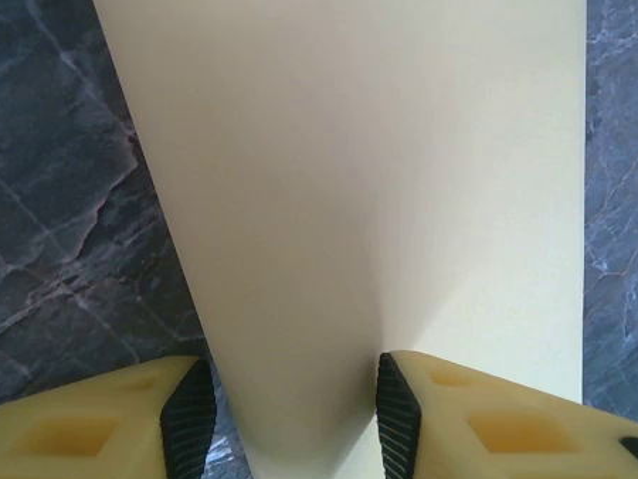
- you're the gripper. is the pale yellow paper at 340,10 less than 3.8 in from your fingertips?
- yep
